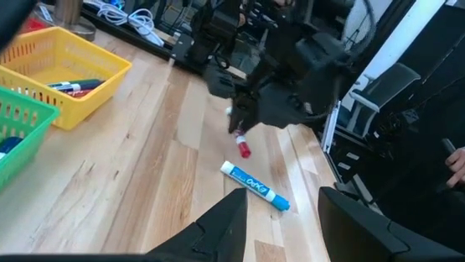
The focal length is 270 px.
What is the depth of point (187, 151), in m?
0.421
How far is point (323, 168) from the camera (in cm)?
62.4
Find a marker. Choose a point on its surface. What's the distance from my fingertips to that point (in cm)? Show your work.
Where the fingertips would meet: at (285, 201), depth ≈ 11.0 cm
Marker: at (229, 169), depth ≈ 41.5 cm
Ahead = object depth - fingertip depth = 41.5 - 11.0 = 30.5 cm
Right of the fingertips ≈ -5.7 cm
Down from the fingertips ≈ 0.5 cm
Straight-line distance = √(ahead² + right² + down²) = √(30.5² + (-5.7)² + 0.5²) = 31.0 cm
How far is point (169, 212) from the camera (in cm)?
31.8
